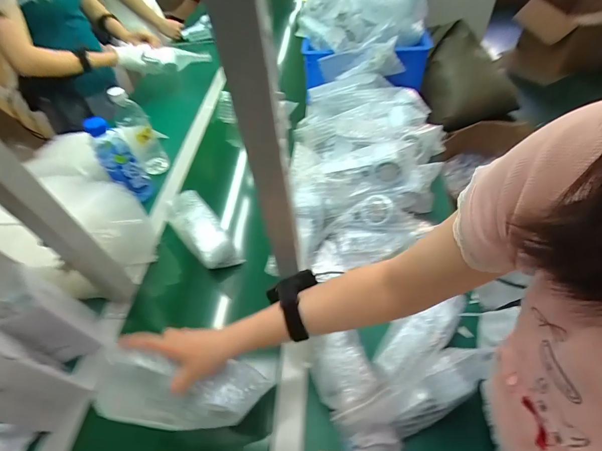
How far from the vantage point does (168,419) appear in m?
0.411

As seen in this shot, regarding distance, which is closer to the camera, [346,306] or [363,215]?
[346,306]

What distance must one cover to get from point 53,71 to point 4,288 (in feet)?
2.357

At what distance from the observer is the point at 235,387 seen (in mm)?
417

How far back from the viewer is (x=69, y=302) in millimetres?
551

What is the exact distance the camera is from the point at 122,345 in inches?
16.26

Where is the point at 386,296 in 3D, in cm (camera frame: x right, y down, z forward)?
(9.6, 8.0, 37.4)

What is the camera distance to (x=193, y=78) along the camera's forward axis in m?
1.133

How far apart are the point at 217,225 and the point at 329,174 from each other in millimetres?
251

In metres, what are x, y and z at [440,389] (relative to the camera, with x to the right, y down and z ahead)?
(0.187, 0.220, 0.444)

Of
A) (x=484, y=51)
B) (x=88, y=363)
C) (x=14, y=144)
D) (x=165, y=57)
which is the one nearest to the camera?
(x=88, y=363)

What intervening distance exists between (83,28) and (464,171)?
147.8 centimetres

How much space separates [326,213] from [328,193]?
0.225 ft

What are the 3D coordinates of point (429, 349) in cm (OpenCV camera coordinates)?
(18.0, 17.3, 46.4)

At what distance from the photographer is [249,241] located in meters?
0.655

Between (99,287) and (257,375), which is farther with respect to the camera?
(99,287)

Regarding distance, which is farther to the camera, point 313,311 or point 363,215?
point 363,215

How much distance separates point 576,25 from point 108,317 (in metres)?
2.661

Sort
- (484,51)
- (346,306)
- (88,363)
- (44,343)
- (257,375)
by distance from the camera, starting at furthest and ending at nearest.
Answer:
(484,51)
(88,363)
(44,343)
(257,375)
(346,306)

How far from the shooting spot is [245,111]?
30.5 cm

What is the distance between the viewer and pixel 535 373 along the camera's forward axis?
0.765 ft

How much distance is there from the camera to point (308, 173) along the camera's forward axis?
72.1 centimetres

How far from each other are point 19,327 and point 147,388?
0.228 metres
